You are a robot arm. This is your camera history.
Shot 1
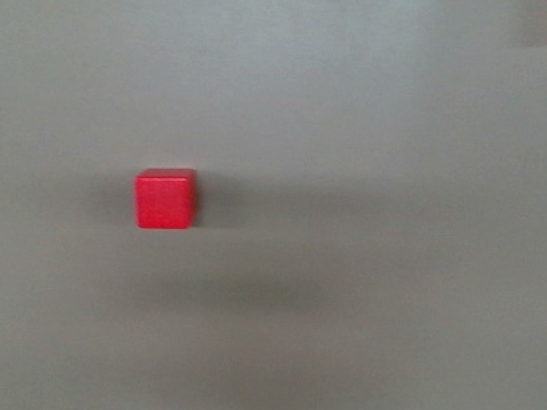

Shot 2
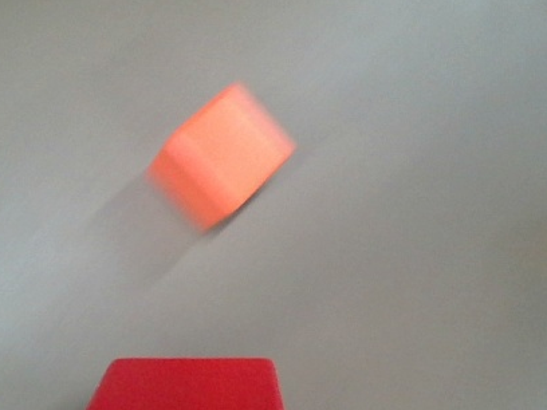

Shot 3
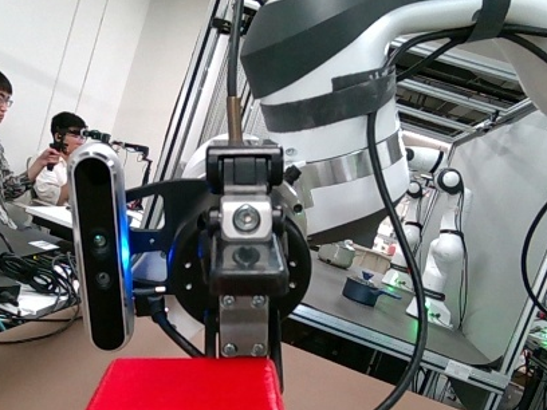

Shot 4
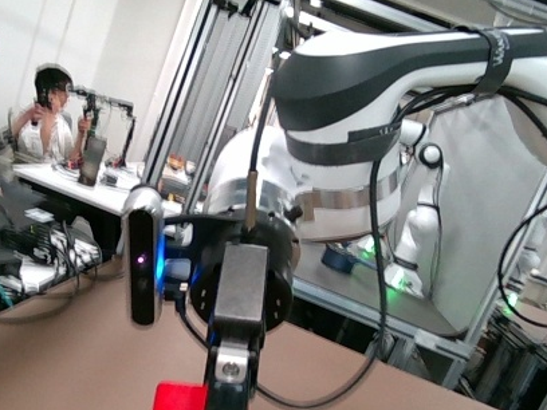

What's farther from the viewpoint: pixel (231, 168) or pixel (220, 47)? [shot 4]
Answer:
Pixel (220, 47).
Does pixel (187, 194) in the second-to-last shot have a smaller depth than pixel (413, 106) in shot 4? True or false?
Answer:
True.
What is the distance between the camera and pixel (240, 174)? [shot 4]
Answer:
49.6 cm.
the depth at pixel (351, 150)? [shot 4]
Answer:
46.0 cm.
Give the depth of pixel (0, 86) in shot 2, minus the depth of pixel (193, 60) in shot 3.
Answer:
-102.5 cm.
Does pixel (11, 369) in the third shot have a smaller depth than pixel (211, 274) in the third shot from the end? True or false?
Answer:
False.
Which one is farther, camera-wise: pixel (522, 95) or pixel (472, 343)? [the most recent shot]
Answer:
Pixel (472, 343).
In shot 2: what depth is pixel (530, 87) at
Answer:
47.7 cm.
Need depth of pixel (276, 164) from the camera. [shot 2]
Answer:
27.7 cm.
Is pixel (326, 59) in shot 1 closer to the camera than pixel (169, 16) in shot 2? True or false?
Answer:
False.
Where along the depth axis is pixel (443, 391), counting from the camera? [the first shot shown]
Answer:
56.2 cm.
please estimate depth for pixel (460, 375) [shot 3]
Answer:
175.7 cm.
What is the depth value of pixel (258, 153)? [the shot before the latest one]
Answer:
17.2 cm.
